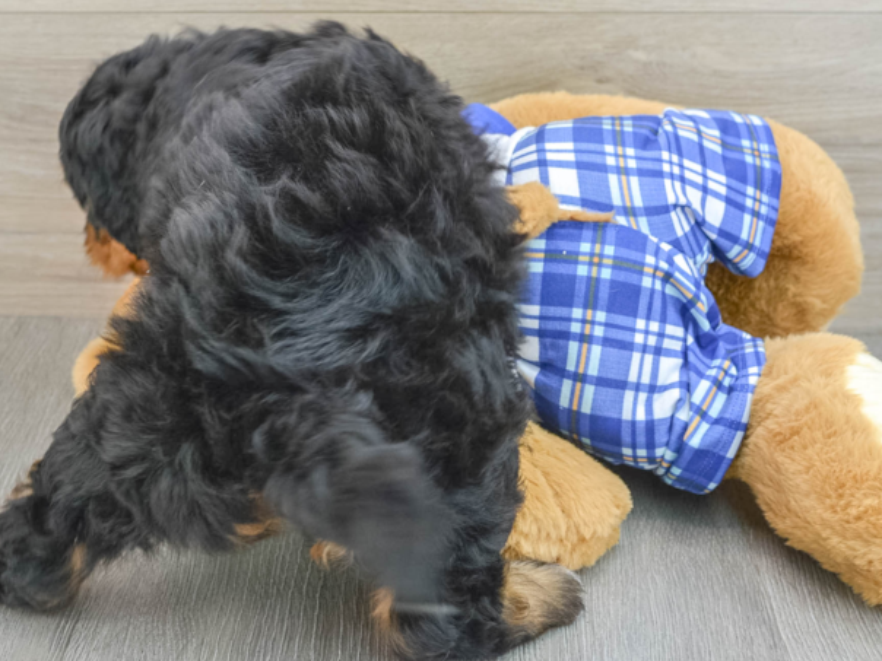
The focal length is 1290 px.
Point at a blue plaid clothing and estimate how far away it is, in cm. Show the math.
Pixel: (643, 283)
Edges: (637, 117), (654, 473)
Size in pixels = √((654 − 637)² + (473 − 117)²) = 356 px
Actual size ≈ 14.4 cm
Distance from the camera = focal length × actual size / size in pixels = 1290 × 14.4 / 356 = 52.2 cm
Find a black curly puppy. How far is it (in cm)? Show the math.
Pixel: (286, 339)
Edges: (269, 35), (403, 654)
Size in pixels = √((403 − 269)² + (654 − 35)²) = 633 px
Actual size ≈ 22.1 cm
Distance from the camera = focal length × actual size / size in pixels = 1290 × 22.1 / 633 = 45.0 cm
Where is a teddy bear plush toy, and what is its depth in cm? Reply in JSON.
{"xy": [708, 348], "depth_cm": 53.1}
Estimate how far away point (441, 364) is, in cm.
43.9
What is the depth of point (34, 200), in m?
0.719
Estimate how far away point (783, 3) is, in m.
0.633
